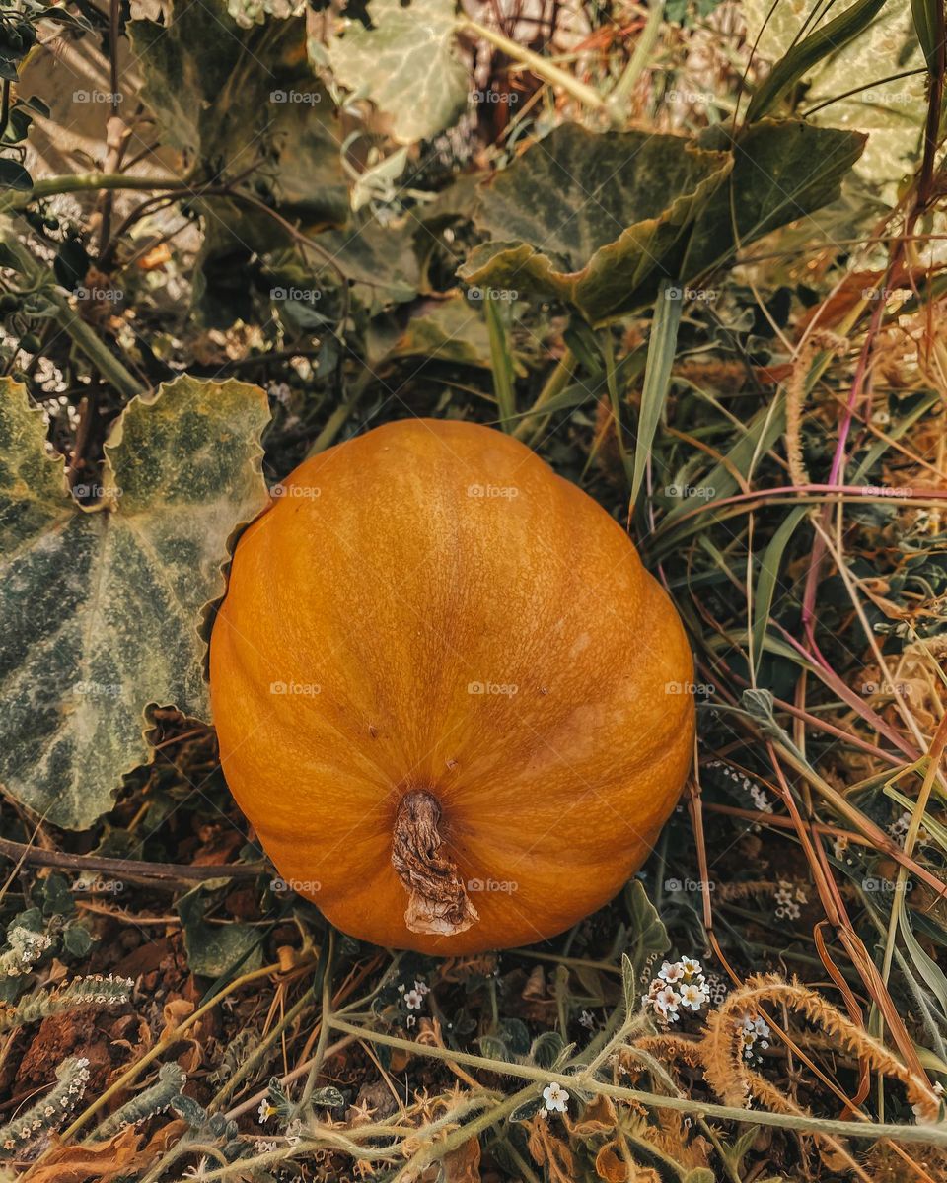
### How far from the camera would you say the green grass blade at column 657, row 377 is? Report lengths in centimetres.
That's 52 centimetres.

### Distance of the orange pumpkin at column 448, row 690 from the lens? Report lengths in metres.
0.46 metres.

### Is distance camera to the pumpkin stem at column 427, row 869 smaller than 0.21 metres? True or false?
False.

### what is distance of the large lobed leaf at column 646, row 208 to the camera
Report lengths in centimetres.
Depth: 57 centimetres.

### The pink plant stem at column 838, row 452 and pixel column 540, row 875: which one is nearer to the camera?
Pixel column 540, row 875, it seems.

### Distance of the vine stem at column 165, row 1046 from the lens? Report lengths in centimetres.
I'd estimate 48 centimetres.

